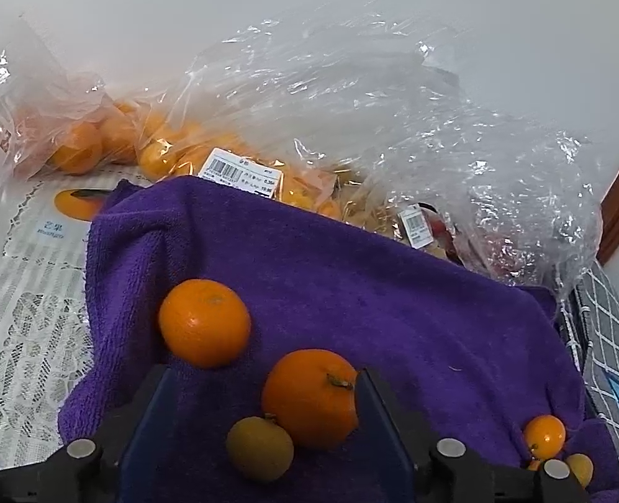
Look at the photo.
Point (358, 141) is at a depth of 0.34 metres.
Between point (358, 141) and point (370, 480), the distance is 0.28 metres.
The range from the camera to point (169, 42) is 0.29 metres.
